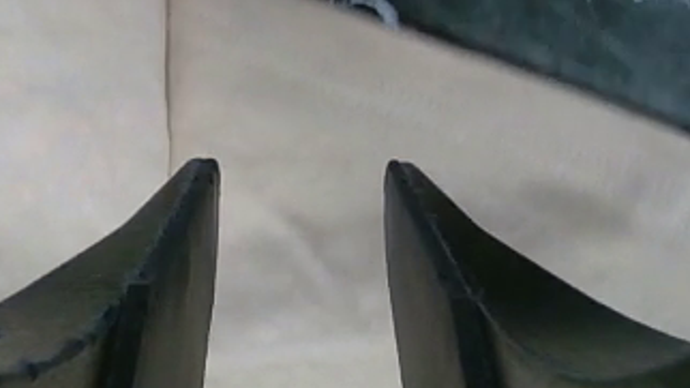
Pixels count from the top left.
Input: How far past the fingertips, in the pointing direction, is the tan cloth at pixel column 288, row 86?
Output: Estimated 5.2 cm.
Input: how much do we shift the wrist sideways to center the fingers on the tan cloth at pixel column 288, row 86
Output: Approximately 0.3 cm left.
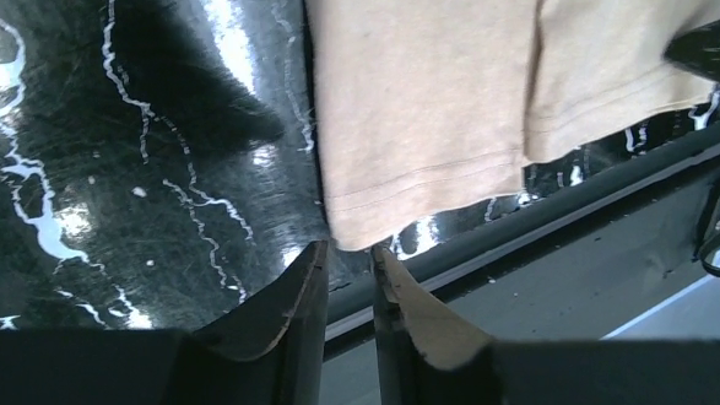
Input: How far past the fingertips, in the pointing direction, is the tan cloth at pixel column 493, row 30?
Output: Estimated 9.2 cm.
Input: how much do we shift the wrist sideways to center the fingers on the tan cloth at pixel column 493, row 30
Output: Approximately 5.7 cm right.
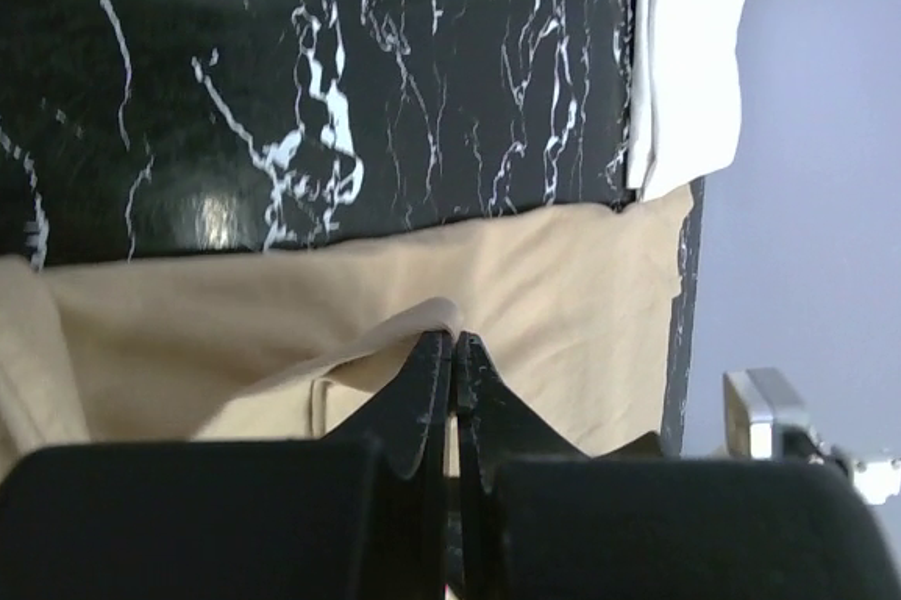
Input: How far past the fingertips, in the pointing direction, is the tan cloth at pixel column 227, row 346?
Output: Estimated 4.5 cm.
Input: how much do we shift the wrist sideways to center the fingers on the tan cloth at pixel column 227, row 346
Output: Approximately 8.9 cm left.
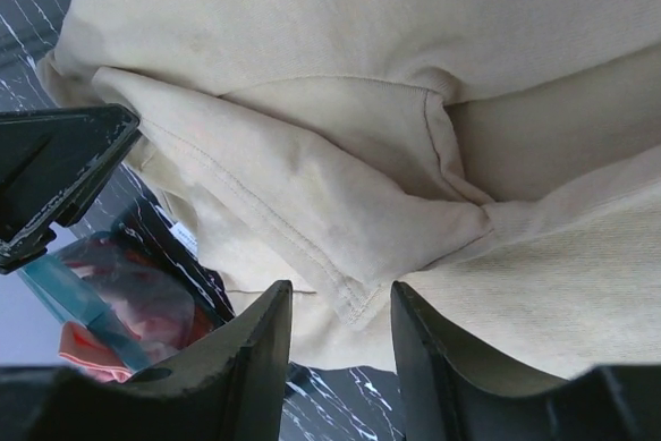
Input: How far past the fingertips, in the pointing direction, is the tan cloth at pixel column 473, row 130?
Output: Estimated 2.3 cm.
Input: how much do we shift the wrist sideways to center the fingers on the tan cloth at pixel column 473, row 130
Output: Approximately 3.8 cm right.
